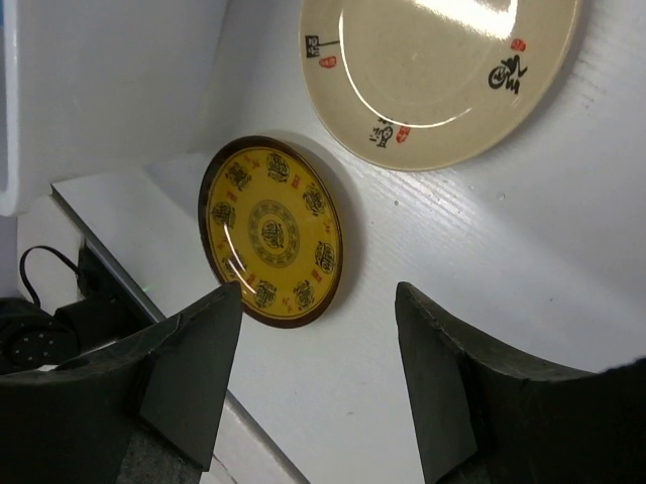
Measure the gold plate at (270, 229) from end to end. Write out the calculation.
Real size ≈ 14.9 cm
Opposite edges: (239, 139), (301, 325)
Size in pixels = √((301 - 239)² + (325 - 139)²) = 196 px
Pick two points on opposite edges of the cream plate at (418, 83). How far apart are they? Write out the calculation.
Real size ≈ 13.8 cm
Opposite edges: (307, 85), (549, 85)
Size in pixels = 549 - 307 = 242 px
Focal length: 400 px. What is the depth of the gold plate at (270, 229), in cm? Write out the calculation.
Distance from the camera = focal length × real size / size in pixels = 400 × 14.9 / 196 = 30.4 cm
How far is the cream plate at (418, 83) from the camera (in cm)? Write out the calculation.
Distance from the camera = focal length × real size / size in pixels = 400 × 13.8 / 242 = 22.8 cm
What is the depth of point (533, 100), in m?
0.184
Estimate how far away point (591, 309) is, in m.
0.202
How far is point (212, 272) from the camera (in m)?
0.382
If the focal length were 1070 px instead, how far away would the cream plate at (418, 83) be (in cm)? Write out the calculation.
Distance from the camera = focal length × real size / size in pixels = 1070 × 13.8 / 242 = 61.0 cm
